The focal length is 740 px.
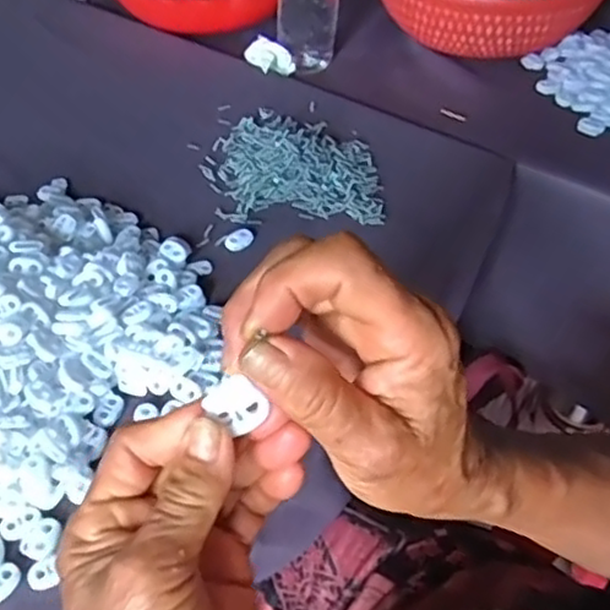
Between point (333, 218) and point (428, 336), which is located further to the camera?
point (333, 218)

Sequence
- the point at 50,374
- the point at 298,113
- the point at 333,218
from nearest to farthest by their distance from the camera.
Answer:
the point at 50,374
the point at 333,218
the point at 298,113

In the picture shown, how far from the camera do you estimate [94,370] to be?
45.2cm

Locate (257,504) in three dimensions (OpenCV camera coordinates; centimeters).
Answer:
(-1.8, 7.5, 28.2)

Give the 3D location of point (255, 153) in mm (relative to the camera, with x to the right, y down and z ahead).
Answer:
(-43, -128, 625)

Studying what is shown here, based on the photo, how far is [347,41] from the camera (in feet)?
2.549

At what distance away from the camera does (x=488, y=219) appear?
65.5 cm

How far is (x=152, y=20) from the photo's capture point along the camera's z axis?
2.515ft

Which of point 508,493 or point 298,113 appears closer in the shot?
point 508,493

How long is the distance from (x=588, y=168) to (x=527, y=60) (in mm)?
177

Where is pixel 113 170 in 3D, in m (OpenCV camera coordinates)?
(-0.163, -0.114, 0.616)

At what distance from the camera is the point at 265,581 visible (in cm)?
53.6

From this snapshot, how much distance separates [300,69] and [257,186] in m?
0.214

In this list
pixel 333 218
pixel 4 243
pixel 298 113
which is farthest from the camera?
pixel 298 113

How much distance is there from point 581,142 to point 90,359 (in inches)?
19.09

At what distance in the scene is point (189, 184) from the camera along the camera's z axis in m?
0.611

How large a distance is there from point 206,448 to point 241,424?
0.050 ft

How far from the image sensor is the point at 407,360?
0.244 metres

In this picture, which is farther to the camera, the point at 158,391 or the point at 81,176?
the point at 81,176

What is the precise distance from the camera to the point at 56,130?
65.9 cm

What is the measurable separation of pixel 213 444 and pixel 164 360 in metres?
0.226

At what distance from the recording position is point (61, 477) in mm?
409

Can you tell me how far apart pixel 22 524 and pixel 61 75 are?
50.7 cm
